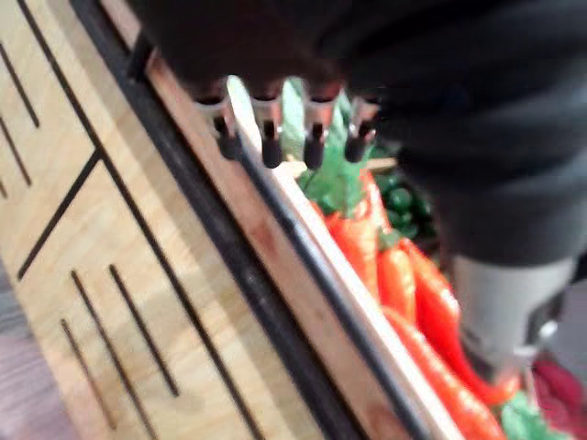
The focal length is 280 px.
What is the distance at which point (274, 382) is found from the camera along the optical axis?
9.56 inches

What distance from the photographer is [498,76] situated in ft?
0.141

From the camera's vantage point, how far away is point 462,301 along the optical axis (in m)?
0.081

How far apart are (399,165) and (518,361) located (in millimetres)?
72

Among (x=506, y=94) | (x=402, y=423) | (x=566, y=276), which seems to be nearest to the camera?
(x=506, y=94)

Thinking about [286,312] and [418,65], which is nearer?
[418,65]

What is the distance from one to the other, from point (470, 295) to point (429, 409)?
0.437 ft

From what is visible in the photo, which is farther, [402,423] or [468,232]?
[402,423]

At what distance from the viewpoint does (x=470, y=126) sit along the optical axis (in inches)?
1.88

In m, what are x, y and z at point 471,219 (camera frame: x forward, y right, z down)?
(0.059, 0.036, -0.002)

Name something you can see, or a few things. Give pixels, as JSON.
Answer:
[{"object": "carrots", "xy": [404, 284]}]

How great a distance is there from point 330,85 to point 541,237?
0.225ft

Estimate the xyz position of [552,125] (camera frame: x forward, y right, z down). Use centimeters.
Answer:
(4.4, 4.0, -1.6)

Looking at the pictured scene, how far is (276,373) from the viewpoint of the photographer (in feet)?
0.788

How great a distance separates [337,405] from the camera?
0.193 m

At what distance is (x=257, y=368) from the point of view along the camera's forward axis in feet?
0.820

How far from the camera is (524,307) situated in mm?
68
